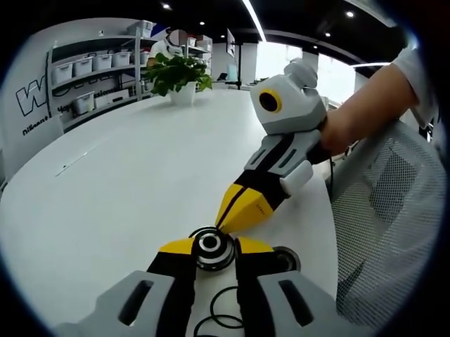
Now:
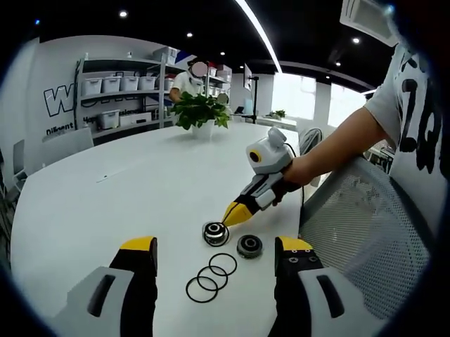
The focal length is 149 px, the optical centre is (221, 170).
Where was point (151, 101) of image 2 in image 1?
[127, 78]
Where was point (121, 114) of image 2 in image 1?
[96, 95]
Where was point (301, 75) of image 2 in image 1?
[286, 44]
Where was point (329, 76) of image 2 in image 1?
[317, 46]
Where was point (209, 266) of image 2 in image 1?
[212, 316]
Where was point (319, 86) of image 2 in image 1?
[306, 56]
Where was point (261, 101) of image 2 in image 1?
[244, 70]
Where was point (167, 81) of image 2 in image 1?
[143, 54]
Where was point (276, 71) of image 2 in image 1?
[260, 40]
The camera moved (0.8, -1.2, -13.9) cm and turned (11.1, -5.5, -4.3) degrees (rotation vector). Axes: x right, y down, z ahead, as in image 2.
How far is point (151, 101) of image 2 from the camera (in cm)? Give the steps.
Same point in image 1: (127, 78)
Lens distortion: too large to triangulate
Depth ≈ 260.0 cm
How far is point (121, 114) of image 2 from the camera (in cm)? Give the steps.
Same point in image 1: (96, 95)
Lens distortion: too large to triangulate
Depth ≈ 216.3 cm
